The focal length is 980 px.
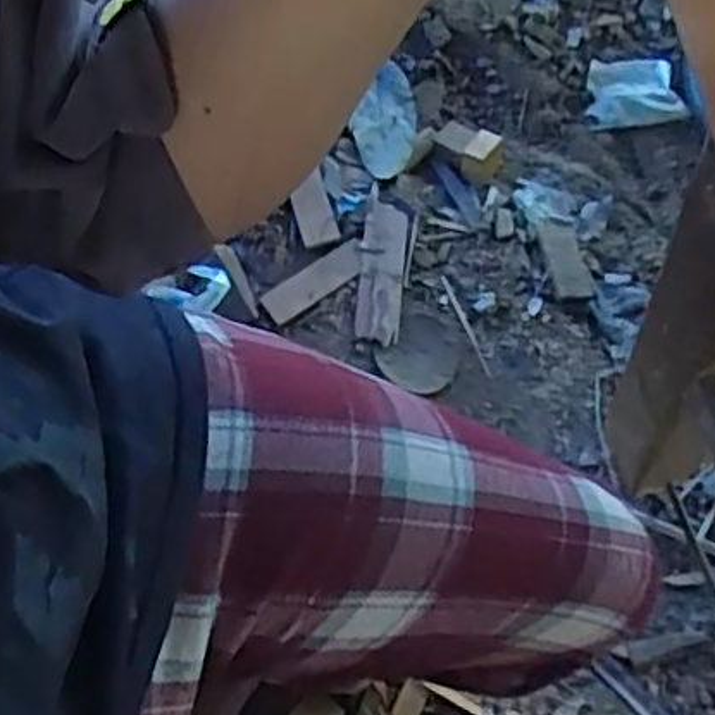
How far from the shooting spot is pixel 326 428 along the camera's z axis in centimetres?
53.8

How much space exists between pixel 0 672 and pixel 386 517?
0.226 meters

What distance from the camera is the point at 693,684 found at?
1052 millimetres

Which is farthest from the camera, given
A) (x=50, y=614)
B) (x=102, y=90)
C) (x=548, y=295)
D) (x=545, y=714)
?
(x=548, y=295)

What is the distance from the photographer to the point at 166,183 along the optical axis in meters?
0.305

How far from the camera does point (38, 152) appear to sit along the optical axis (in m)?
0.273

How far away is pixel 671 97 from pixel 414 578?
945 mm

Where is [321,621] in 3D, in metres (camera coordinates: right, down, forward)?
(-0.020, 0.140, 0.535)

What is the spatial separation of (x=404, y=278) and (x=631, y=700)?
0.515 meters

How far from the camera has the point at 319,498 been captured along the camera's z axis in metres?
0.529

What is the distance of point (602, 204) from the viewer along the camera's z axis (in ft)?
4.078

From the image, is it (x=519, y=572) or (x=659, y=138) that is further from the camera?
(x=659, y=138)

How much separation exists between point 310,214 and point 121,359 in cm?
70.3

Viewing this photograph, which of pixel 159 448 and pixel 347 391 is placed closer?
pixel 159 448

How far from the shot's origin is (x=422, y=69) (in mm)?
1295

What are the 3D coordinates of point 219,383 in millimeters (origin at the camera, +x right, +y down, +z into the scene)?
(-74, 14, 526)

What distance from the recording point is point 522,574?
604 mm

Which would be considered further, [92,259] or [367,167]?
[367,167]

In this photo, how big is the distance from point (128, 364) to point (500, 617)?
0.851 feet

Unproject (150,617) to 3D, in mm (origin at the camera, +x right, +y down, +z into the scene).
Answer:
(-101, 126, 485)

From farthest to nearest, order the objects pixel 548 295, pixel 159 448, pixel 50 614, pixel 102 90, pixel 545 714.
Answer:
1. pixel 548 295
2. pixel 545 714
3. pixel 159 448
4. pixel 50 614
5. pixel 102 90

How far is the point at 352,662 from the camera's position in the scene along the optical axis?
56.5cm
